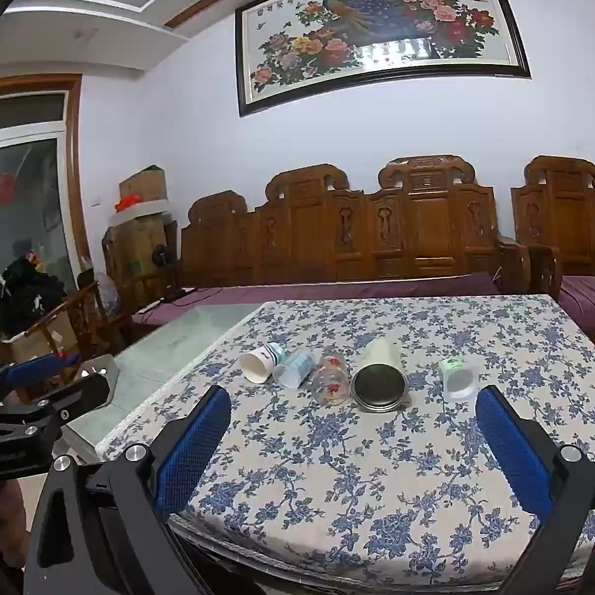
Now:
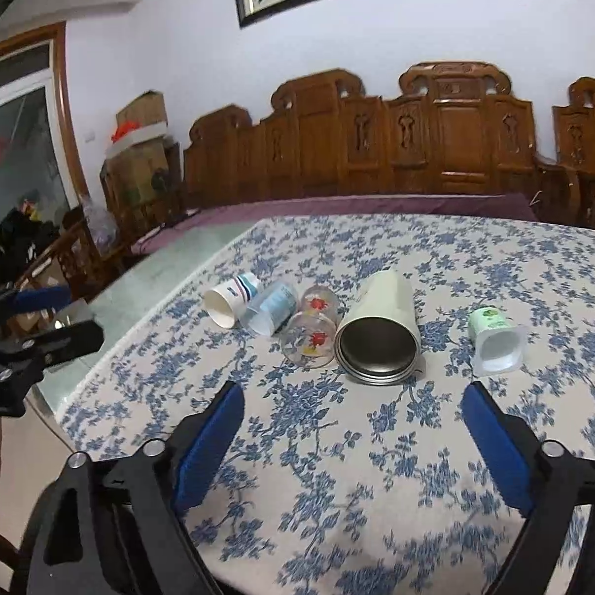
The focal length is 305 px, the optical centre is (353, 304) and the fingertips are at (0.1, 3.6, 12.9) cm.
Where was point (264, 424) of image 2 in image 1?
[303, 440]
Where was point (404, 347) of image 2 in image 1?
[397, 387]
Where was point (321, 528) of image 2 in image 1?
[354, 496]
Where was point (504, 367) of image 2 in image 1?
[464, 395]
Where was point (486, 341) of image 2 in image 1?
[450, 377]
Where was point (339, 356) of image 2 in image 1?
[353, 394]
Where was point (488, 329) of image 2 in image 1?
[450, 369]
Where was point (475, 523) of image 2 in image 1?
[456, 482]
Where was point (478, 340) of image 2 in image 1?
[445, 379]
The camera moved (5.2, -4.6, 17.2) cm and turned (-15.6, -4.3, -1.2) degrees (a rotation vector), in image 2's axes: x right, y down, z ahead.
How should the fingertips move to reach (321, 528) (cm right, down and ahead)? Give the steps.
In image 1: (354, 496)
Lens distortion: too large to triangulate
Depth by eye ≈ 20.5 cm
Right of the camera ≈ -2.7 cm
Down from the camera ≈ 18.9 cm
From the fingertips = (right, down, depth) − fingertips = (-2.7, 18.9, 20.5) − (0.1, 3.6, 12.9) = (-2.8, 15.3, 7.6) cm
Would the fingertips close on that exact spot? no
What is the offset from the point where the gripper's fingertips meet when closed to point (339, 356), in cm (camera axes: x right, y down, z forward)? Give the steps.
In image 1: (353, 394)
Lens distortion: small
Corrected for the turn = (353, 394) rotated by (15.6, 4.3, 1.2) degrees = (375, 309)
Shift in y = 309 − 356 = -47 px
Pixels from centre = 309 − 304 = 5 px
Depth = (focal length × move down − pixels from centre × move ahead) / shift = (305 × (-4.6) − 5 × 17.2) / (-47) = (-1403 − 86) / (-47) = -1489 / (-47) = 31.7 cm
Right of the camera = (x − centre x) × depth / focal length = (339 − 353) × 31.7 / 305 = -1.5 cm
Down from the camera = (y − centre y) × depth / focal length = (356 − 304) × 31.7 / 305 = 5.4 cm
From the fingertips = (right, down, depth) − fingertips = (-1.5, 5.4, 31.7) − (0.1, 3.6, 12.9) = (-1.6, 1.8, 18.8) cm
Would the fingertips close on that exact spot? no
